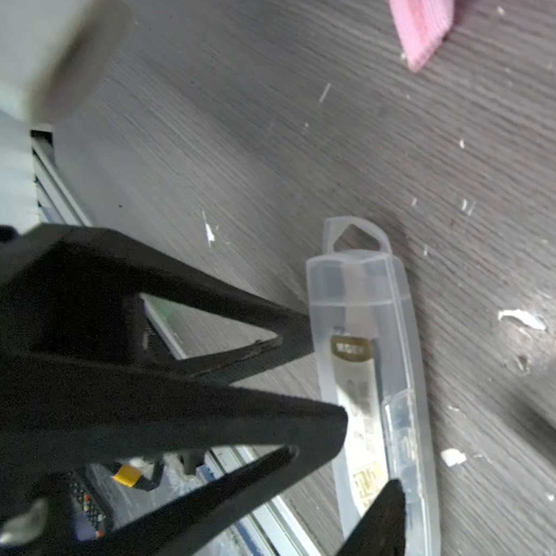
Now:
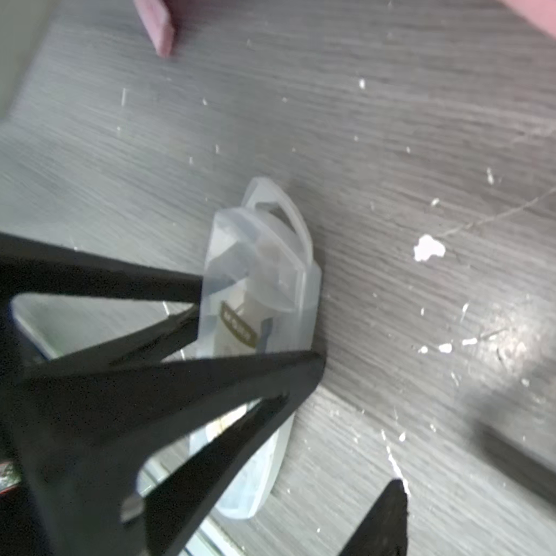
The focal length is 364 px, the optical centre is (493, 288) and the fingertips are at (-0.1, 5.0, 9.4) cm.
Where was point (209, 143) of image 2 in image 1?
[448, 191]
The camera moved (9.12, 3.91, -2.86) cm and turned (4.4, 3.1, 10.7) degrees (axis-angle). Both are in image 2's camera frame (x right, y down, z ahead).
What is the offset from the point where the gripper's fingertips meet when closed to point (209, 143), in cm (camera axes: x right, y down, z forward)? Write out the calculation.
Match in image 1: (448, 191)
Lens distortion: small
Corrected for the turn = (448, 191) rotated by (-4.4, -3.1, -10.7) degrees = (414, 231)
Parallax in x = 414 - 209 = 205 px
Pixels from centre = 414 - 493 = -79 px
Depth = (focal length * move right - pixels from centre * move ahead) / parallax = (364 * 9.12 - (-79) * (-2.86)) / 205 = (3319.68 - 225.94) / 205 = 3093.74 / 205 = 15.1 cm
Right of the camera ≈ -11.8 cm
Down from the camera ≈ -5.7 cm
From the fingertips = (right, down, depth) - fingertips = (-11.8, -5.7, 15.1) - (-0.1, 5.0, 9.4) = (-11.7, -10.7, 5.7) cm
Between the fingers? no
